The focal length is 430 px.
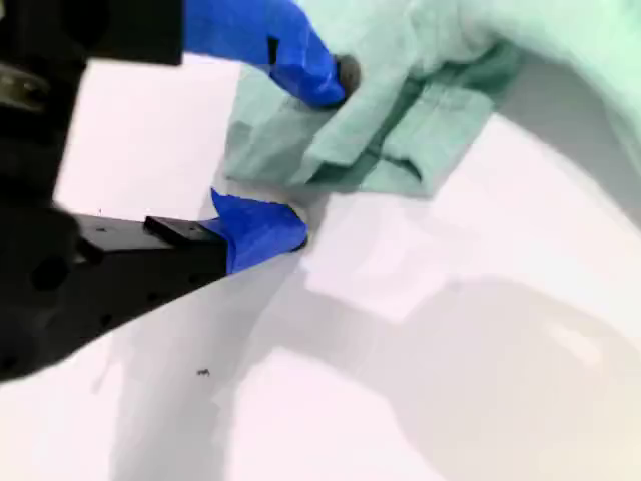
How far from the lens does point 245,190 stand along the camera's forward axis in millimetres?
168

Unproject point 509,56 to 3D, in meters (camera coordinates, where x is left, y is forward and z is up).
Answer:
(-0.043, 0.115, 0.051)

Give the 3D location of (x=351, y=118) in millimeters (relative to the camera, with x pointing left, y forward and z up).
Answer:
(-2, 131, 38)

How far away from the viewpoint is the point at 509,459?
0.097m

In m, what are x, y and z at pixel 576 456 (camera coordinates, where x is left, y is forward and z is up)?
(-0.048, 0.091, -0.051)

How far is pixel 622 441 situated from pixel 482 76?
9.9 centimetres

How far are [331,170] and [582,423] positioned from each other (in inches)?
3.97

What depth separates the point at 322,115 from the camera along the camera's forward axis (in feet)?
0.487

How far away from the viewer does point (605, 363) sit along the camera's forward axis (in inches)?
3.62

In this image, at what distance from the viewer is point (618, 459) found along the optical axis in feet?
0.287

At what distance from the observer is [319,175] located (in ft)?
0.484

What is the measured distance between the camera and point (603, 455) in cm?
8.9

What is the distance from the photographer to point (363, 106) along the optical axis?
130 mm

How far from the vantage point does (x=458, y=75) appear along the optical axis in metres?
0.123
